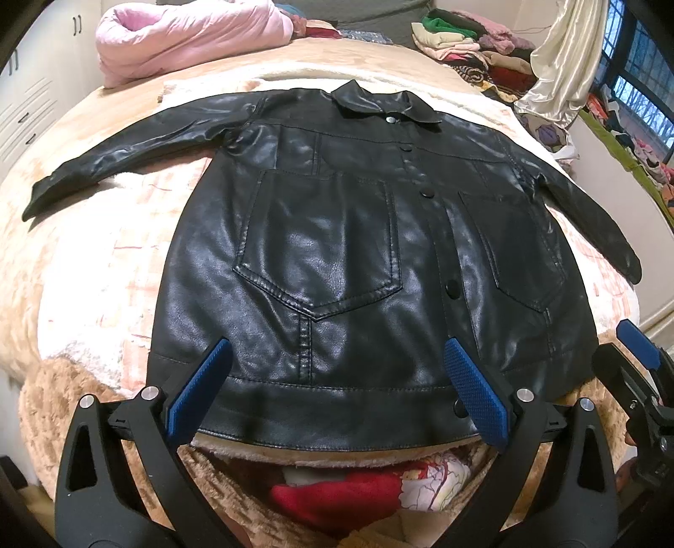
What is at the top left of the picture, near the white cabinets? It is a puffy pink quilt or blanket, folded or rolled up.
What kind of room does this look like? A bedroom
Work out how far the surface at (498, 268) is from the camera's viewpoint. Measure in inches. 8.6 in
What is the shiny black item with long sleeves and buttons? A leather-look jacket
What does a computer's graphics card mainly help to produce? Images on the screen
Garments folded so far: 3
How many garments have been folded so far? 3 garments
